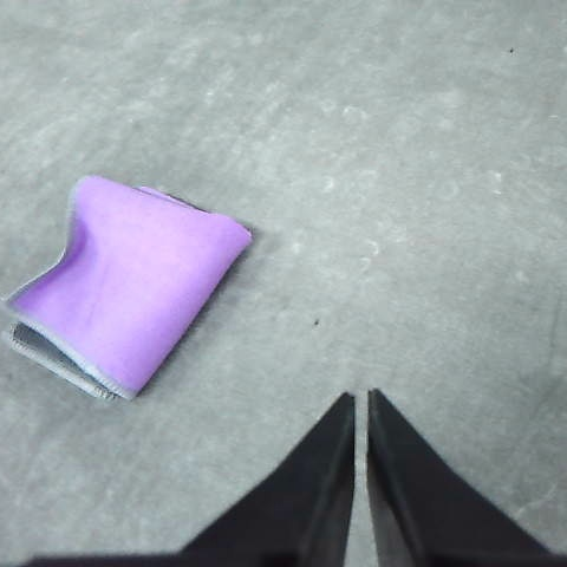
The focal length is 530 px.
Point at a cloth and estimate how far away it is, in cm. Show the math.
Pixel: (129, 285)
Edge pixels: (63, 378), (173, 198)
Apparent size = √((173 − 63)² + (378 − 198)²) = 211 px
Physical size ≈ 13.3 cm
Depth = focal length × physical size ÷ apparent size = 530 × 13.3 ÷ 211 = 33.4 cm
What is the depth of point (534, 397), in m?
0.267
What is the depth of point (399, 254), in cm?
32.3
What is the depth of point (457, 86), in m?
0.378
